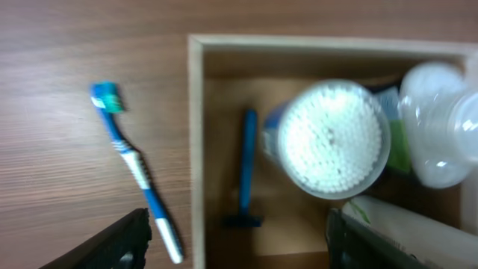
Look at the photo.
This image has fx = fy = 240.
1. Give the lateral move that would center the gripper on the blue-and-white toothbrush. Answer in a sentence.
Laterally, the blue-and-white toothbrush lies away from the gripper tips by 122 mm left.
2. Along the gripper's pointing direction, would the blue-and-white toothbrush lie beyond a 350 mm advance? (yes/no)
No.
